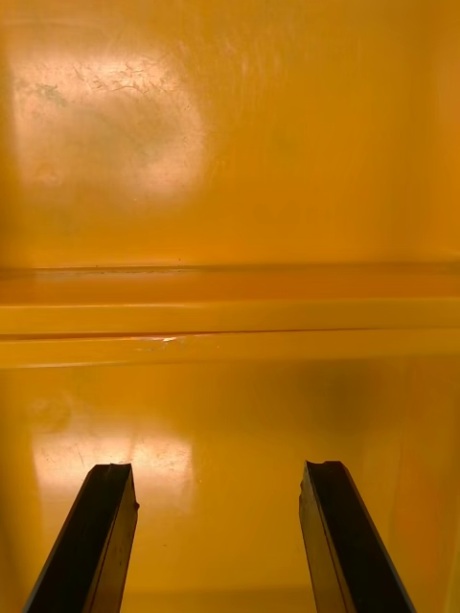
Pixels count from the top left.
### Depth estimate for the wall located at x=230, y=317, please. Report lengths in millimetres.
178 millimetres

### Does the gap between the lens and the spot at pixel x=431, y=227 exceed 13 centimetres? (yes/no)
Yes

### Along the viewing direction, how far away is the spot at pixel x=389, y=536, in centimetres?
29.0 centimetres

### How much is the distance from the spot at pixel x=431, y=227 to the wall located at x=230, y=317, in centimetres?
14.6 centimetres

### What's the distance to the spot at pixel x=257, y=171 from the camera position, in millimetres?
221 millimetres

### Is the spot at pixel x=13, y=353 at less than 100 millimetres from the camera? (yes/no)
No

